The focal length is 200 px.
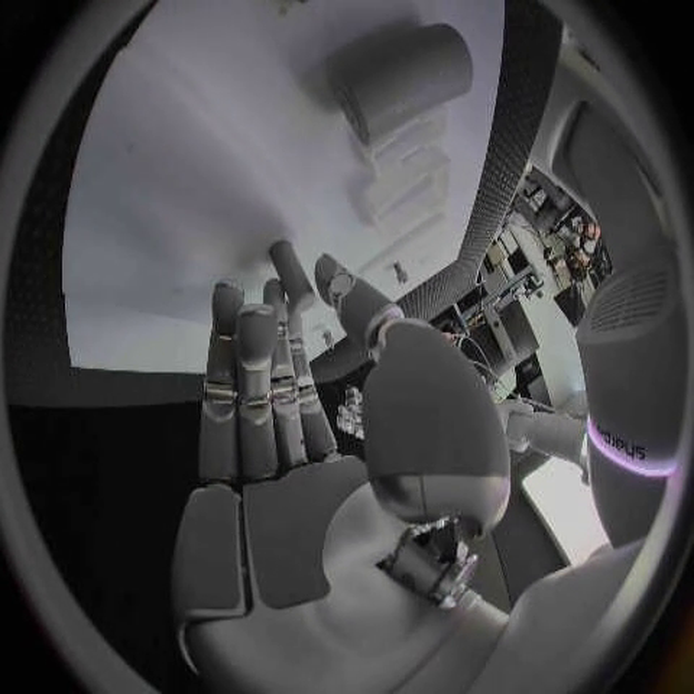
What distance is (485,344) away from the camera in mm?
1117

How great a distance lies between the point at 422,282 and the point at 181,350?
1.245 feet

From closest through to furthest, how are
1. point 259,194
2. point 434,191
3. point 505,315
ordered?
point 259,194
point 434,191
point 505,315

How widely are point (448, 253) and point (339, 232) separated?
0.729 ft

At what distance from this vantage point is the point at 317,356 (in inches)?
16.22

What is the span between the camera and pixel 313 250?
0.155 metres

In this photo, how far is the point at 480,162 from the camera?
0.127 m

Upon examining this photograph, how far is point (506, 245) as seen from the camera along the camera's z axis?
2.141m

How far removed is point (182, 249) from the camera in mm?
89

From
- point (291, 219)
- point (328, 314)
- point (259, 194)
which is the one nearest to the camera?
point (259, 194)

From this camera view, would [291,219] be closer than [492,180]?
Yes

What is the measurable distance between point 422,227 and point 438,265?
0.455ft

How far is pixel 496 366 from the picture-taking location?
105.3cm

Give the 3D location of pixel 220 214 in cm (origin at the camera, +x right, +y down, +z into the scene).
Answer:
(-7.0, -6.1, 8.9)

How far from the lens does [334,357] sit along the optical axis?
50.6cm

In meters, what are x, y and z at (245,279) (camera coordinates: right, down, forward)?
(-0.078, -0.042, 0.141)

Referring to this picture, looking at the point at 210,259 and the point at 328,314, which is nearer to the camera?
the point at 210,259

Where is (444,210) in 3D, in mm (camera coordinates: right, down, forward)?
(110, -116, 172)

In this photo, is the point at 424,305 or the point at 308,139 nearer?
the point at 308,139

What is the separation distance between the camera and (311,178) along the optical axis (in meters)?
0.101

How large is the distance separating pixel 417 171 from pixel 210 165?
0.428 ft

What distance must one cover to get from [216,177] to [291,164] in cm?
4.1

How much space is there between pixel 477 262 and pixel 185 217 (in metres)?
0.538
